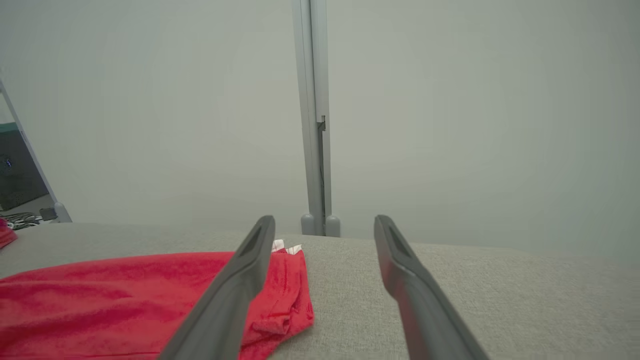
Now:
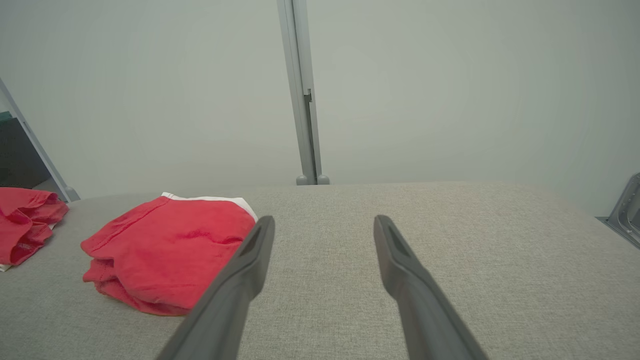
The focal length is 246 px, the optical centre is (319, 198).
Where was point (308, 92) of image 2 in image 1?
[322, 119]
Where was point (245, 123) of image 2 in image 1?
[247, 150]
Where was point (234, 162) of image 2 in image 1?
[232, 193]
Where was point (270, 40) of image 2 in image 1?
[281, 59]
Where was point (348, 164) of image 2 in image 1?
[364, 206]
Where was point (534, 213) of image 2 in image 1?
out of view
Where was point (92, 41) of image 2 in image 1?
[93, 53]
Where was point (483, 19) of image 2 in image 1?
[543, 43]
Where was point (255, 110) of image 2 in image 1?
[259, 136]
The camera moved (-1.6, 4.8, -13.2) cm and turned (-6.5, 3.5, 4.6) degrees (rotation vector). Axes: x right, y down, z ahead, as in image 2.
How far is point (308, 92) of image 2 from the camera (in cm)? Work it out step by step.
Match in image 1: (322, 119)
Lens distortion: small
Without the rotation = (322, 119) rotated by (6.5, -3.5, -4.6) degrees = (299, 87)
Shift in x = 299 - 308 = -9 px, too small to triangulate
Depth ≈ 69.4 cm
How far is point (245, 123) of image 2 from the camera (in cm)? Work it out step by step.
Match in image 1: (247, 150)
Lens distortion: small
Without the rotation = (247, 150) rotated by (6.5, -3.5, -4.6) degrees = (223, 126)
Shift in x = 223 - 245 = -22 px
Pixels from centre = 223 - 319 = -96 px
Depth = (focal length · move right - pixels from centre · move ahead) / shift = (246 · (-1.6) - (-96) · (-13.2)) / (-22) = (-393.6 - 1267.2) / (-22) = -1660.8 / (-22) = 75.5 cm
